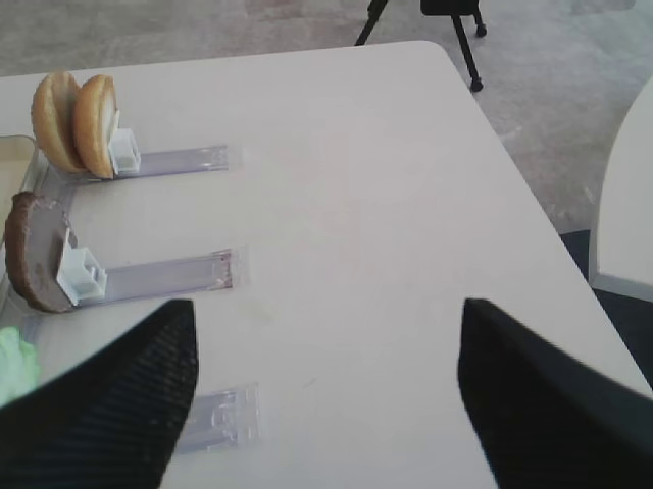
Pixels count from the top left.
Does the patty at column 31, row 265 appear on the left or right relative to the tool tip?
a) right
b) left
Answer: b
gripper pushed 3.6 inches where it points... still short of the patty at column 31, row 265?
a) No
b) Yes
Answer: b
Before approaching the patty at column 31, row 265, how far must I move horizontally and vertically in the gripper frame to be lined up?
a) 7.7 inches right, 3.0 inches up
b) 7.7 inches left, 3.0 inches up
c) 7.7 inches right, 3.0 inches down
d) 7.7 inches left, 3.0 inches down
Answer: d
